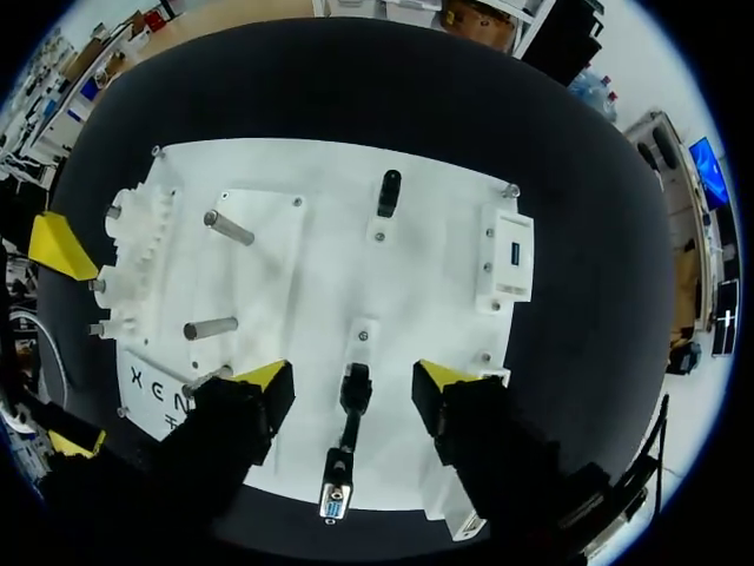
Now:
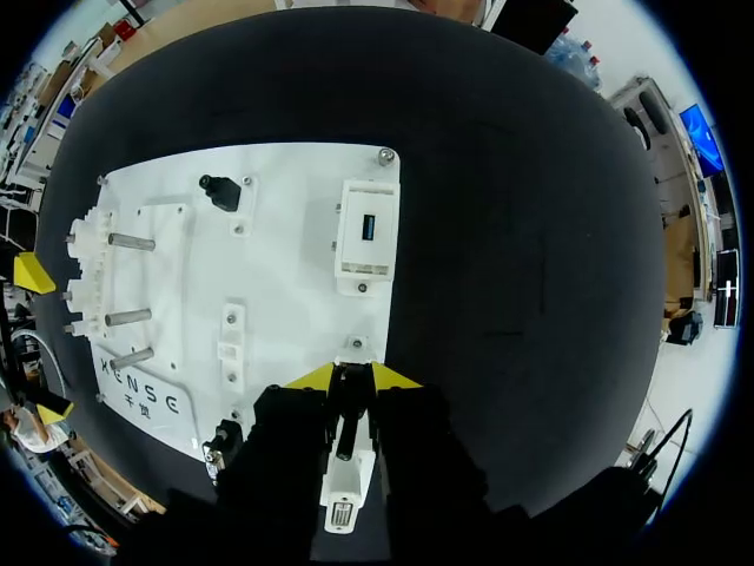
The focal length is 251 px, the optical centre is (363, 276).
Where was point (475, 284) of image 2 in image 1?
[560, 306]
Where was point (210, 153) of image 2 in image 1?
[327, 147]
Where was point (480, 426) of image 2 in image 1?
[550, 427]
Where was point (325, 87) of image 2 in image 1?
[443, 110]
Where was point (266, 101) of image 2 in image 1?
[385, 109]
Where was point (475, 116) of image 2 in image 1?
[556, 162]
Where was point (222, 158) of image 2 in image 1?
[346, 155]
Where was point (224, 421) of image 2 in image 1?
[336, 451]
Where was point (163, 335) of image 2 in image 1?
[254, 350]
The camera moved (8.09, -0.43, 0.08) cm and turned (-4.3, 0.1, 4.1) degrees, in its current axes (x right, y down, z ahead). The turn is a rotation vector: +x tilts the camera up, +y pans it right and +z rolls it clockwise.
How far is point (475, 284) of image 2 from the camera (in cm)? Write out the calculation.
Match in image 1: (560, 306)
Lens distortion: too large to triangulate
Estimated depth ~ 14.8 cm
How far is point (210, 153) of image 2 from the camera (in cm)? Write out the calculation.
Match in image 1: (327, 147)
Lens distortion: too large to triangulate
Estimated depth ~ 13.9 cm
